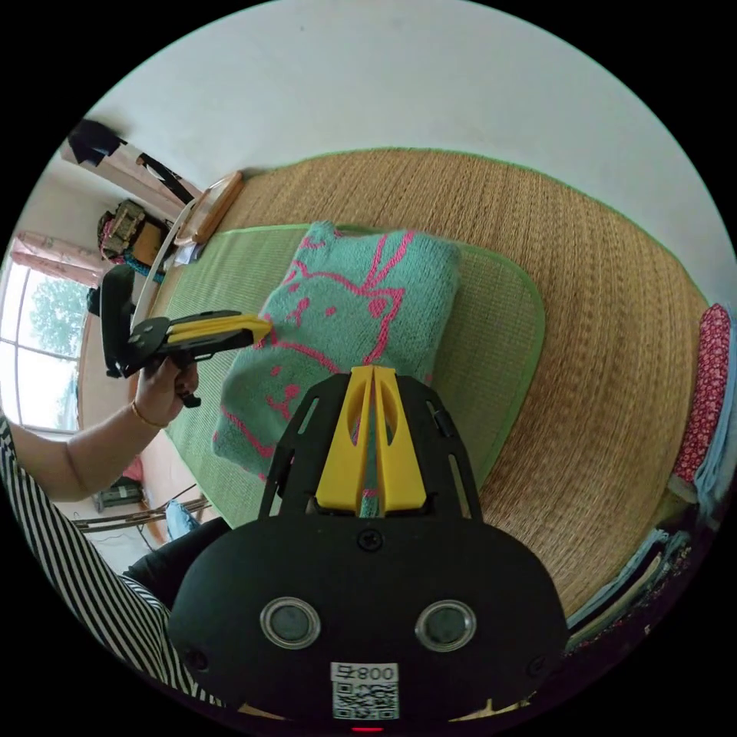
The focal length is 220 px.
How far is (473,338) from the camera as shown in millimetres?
272

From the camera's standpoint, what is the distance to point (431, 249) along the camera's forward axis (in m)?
0.221

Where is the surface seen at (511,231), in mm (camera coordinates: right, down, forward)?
(232, -237, 263)

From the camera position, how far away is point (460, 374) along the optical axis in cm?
27.3

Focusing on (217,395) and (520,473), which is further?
(217,395)

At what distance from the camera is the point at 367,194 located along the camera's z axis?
0.360m

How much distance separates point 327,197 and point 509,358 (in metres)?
0.506

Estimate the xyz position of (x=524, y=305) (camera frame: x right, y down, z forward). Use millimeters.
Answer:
(216, -99, 249)

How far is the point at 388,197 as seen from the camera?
13.51 inches

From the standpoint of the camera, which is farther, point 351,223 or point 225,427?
point 351,223

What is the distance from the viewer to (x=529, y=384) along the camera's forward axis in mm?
240

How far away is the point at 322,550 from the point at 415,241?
287 mm

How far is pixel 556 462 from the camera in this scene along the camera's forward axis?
8.39 inches

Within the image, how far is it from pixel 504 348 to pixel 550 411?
109 millimetres

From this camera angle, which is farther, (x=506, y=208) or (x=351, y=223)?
(x=351, y=223)

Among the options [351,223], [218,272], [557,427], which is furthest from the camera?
[218,272]

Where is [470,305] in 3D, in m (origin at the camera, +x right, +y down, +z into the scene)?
(0.140, -0.099, 0.278)

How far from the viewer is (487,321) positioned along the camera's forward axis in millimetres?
268

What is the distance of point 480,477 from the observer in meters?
0.246

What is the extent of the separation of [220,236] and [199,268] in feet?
0.467

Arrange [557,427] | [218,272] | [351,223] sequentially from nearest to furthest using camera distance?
[557,427] < [351,223] < [218,272]

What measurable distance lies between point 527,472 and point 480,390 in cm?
13.4

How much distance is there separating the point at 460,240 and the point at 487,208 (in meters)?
0.098
